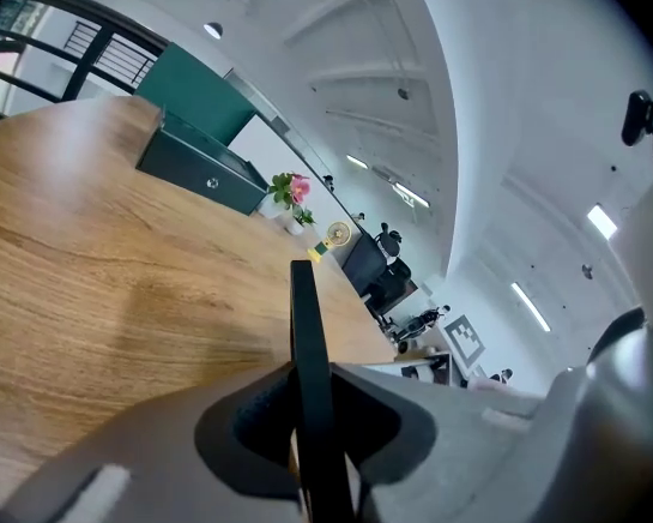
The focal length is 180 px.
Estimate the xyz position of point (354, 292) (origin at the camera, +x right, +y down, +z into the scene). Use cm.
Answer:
(11.2, 12.2, 71.8)

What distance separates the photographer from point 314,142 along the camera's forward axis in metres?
5.21

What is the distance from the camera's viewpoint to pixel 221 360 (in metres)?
0.12

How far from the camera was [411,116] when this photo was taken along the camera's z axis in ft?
8.78

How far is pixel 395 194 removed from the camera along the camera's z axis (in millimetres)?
4794

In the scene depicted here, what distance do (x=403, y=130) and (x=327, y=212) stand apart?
353.7 cm

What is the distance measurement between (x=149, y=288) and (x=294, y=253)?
1.180 ft

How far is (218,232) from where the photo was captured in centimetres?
24.9

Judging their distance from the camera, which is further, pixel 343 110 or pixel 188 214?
pixel 343 110

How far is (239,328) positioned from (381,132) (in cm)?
496.6

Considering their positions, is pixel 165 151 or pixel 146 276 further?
pixel 165 151

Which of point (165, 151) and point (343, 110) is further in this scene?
point (343, 110)

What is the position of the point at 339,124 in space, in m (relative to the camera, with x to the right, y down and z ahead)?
(0.461, -4.105, 4.754)

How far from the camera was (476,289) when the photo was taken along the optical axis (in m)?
3.69

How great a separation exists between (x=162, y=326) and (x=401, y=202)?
17.652 ft

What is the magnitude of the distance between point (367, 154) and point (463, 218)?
3708mm

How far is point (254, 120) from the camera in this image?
1.910 feet

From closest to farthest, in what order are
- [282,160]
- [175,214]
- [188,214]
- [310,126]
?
[175,214] → [188,214] → [282,160] → [310,126]

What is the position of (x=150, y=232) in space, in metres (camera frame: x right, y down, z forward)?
(-0.184, -0.035, 0.140)

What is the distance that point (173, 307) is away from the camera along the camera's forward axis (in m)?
0.12

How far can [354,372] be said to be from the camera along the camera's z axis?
8.6 cm

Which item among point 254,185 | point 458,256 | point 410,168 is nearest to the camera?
point 254,185

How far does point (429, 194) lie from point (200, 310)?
491.1 cm
